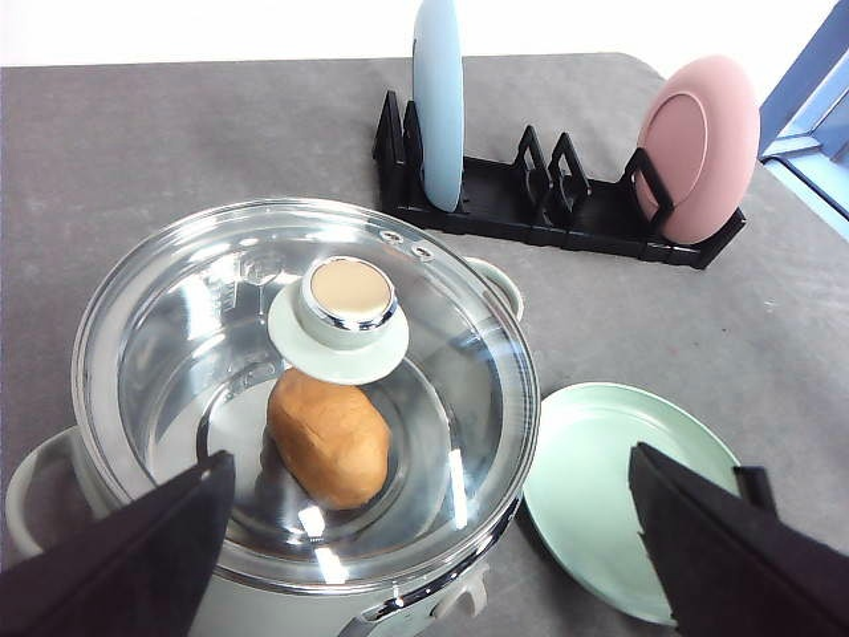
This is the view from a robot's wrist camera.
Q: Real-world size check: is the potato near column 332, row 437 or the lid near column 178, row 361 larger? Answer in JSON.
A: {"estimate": "lid"}
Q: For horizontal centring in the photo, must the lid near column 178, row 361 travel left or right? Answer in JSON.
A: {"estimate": "right"}
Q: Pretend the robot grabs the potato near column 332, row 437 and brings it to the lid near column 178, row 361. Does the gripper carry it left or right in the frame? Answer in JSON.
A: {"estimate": "left"}
